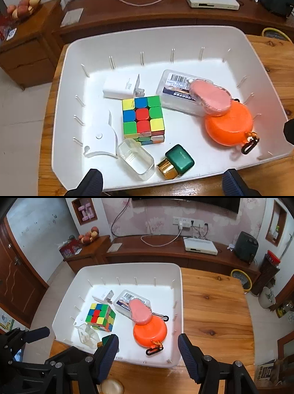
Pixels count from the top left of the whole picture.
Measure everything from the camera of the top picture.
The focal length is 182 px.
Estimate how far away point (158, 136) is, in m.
0.250
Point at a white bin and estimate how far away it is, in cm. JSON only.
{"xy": [260, 68], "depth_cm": 24.7}
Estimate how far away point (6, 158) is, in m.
0.886
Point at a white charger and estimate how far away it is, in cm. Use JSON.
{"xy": [120, 86], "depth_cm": 28.8}
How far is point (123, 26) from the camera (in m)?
0.916
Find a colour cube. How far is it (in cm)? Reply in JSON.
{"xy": [142, 118], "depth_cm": 23.7}
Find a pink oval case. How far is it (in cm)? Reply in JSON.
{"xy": [209, 95], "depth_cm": 25.4}
